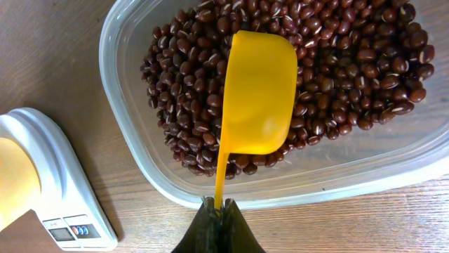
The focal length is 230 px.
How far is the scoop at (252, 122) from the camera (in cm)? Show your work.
Actual size ~ 2.9 cm
Edge pixels: (222, 119), (288, 126)
Apparent size = sqrt((288 - 222)**2 + (126 - 119)**2) = 66 px
Distance = focal length * actual size / apparent size = 230 * 2.9 / 66 = 10.1 cm
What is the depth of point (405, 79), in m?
0.10
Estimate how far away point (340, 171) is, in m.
0.16
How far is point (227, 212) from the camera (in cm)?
7.8
